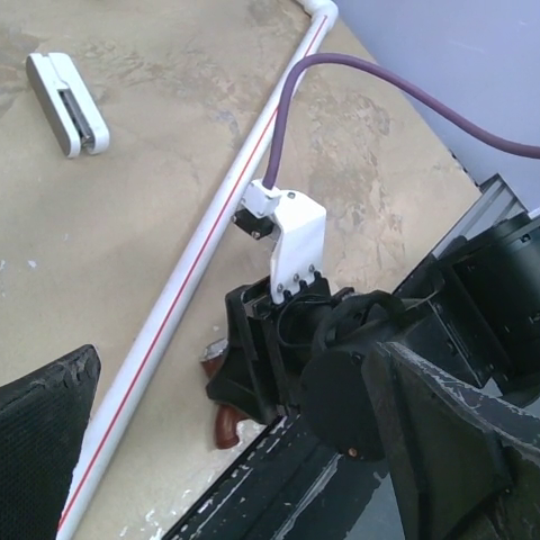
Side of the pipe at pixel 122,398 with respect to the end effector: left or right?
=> left
